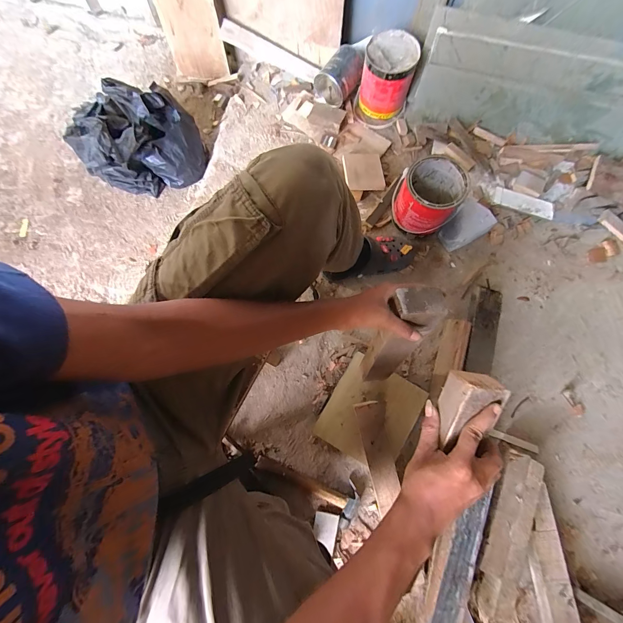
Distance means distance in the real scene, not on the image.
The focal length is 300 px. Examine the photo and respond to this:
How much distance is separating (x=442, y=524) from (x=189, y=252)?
0.41m

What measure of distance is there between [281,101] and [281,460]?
42.85 inches

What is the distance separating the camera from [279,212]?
313 mm

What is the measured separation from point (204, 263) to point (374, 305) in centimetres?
22.8

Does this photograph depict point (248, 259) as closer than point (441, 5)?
Yes

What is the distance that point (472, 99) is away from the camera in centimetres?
89.4

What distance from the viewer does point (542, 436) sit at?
2.402 feet

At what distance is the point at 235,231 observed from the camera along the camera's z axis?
31.8 centimetres

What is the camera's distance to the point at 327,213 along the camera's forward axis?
34.1cm

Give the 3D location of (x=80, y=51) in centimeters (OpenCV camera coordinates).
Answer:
(-84.0, -94.4, 107.5)

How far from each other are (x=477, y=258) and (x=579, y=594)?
0.79 meters

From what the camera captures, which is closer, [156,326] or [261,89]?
[156,326]

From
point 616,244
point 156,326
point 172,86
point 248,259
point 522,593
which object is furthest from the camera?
point 172,86

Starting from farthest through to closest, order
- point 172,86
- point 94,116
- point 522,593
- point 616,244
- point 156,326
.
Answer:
1. point 172,86
2. point 616,244
3. point 94,116
4. point 522,593
5. point 156,326

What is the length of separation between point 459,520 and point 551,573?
0.23 meters

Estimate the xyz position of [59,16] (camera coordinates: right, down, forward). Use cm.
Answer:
(-97.8, -114.6, 115.1)

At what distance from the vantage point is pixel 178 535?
0.35 m

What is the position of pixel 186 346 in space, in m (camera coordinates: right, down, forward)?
(-0.127, 0.035, 0.301)

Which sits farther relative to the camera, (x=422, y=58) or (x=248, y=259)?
(x=422, y=58)

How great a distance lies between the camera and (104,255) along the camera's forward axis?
0.88 metres

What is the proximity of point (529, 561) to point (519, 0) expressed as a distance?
136.8 centimetres

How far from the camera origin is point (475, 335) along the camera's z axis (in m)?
0.75

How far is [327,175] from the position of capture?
12.95 inches
